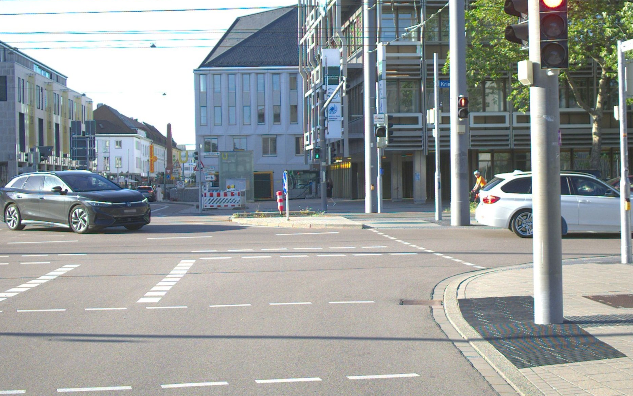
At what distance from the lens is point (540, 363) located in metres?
9.24

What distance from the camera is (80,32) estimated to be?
33.5 m

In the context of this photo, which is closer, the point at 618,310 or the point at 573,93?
the point at 618,310

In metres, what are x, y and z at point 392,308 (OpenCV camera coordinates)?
(0.86, 1.23, 13.08)

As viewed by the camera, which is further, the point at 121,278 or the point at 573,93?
the point at 573,93

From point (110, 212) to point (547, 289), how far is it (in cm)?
1610

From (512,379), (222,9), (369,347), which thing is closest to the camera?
(512,379)

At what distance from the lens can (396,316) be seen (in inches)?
485

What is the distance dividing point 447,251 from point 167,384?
14194 mm

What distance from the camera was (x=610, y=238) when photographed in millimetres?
25241

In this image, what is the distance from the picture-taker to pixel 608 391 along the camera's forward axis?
8059 mm

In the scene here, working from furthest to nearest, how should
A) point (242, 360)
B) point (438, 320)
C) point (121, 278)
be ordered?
1. point (121, 278)
2. point (438, 320)
3. point (242, 360)

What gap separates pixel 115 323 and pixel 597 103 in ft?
176

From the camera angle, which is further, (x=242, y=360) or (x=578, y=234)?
(x=578, y=234)

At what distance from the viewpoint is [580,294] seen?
46.6ft

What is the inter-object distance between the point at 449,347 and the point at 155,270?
355 inches

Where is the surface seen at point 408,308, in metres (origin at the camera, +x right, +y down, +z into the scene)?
(1.03, 1.23, 13.04)

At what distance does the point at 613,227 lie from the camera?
2533 centimetres

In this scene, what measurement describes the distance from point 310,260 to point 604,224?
8.22 metres

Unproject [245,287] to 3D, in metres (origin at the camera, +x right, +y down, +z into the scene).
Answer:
(-0.94, 1.17, 15.39)

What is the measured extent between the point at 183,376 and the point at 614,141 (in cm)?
6189

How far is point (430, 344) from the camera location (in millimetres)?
10414

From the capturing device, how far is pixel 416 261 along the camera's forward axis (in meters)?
19.6
